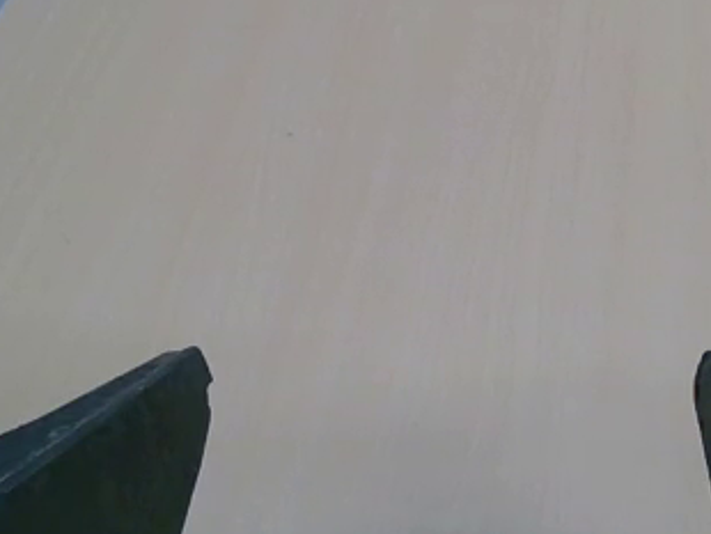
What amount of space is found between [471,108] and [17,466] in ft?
0.710

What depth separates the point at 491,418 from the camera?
23.1 centimetres

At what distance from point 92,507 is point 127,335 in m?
0.153

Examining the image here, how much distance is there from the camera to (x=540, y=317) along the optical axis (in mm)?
245

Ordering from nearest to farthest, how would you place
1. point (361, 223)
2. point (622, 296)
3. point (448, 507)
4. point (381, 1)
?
point (448, 507)
point (622, 296)
point (361, 223)
point (381, 1)

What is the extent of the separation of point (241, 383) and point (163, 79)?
123mm

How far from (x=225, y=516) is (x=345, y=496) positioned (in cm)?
3.0

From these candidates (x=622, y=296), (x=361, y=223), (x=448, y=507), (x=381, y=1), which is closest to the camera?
(x=448, y=507)

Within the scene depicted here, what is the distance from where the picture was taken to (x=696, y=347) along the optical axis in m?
0.232

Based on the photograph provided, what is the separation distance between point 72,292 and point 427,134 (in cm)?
11.6

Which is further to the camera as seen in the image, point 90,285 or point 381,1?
point 381,1

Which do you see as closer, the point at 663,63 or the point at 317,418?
the point at 317,418

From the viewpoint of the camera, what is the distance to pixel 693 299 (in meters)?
0.240

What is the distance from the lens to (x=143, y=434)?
0.129 metres

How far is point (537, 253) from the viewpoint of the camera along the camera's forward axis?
0.257 meters

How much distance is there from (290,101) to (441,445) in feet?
0.433

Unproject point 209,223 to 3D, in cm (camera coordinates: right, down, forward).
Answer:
(-4.3, -1.3, 28.1)

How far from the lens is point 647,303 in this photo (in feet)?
0.793

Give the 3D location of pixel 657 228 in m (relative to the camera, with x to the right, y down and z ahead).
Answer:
(0.089, -0.012, 0.255)

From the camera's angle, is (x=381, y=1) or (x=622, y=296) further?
(x=381, y=1)

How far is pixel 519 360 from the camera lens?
239 millimetres

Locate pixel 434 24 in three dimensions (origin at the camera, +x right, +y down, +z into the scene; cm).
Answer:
(2.8, -8.5, 31.5)

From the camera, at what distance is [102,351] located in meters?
0.262
